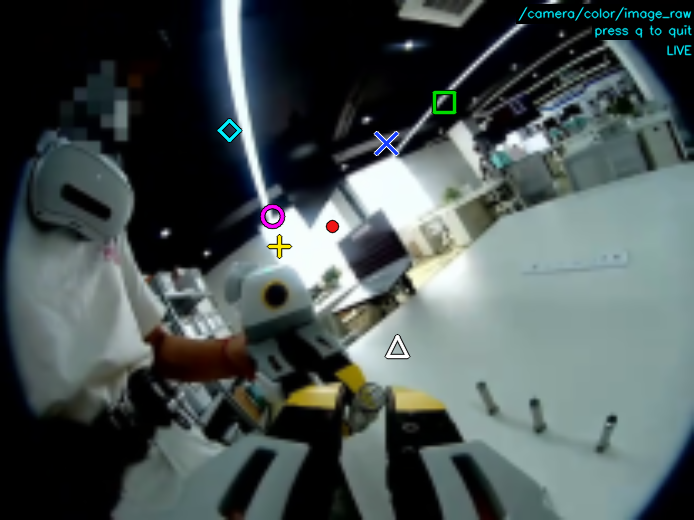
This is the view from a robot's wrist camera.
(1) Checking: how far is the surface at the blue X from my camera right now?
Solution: About 4.52 metres
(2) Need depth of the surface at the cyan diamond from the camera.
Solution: About 1.91 metres
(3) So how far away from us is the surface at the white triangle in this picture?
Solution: About 0.58 metres
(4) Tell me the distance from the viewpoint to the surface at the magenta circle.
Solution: About 4.03 metres
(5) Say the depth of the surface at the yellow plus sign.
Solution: About 4.24 metres
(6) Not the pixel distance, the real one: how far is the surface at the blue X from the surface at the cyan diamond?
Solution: About 3.60 metres
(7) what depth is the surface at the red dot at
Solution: About 4.48 metres
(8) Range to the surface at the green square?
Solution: About 3.70 metres
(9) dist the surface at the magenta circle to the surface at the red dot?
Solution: About 1.20 metres
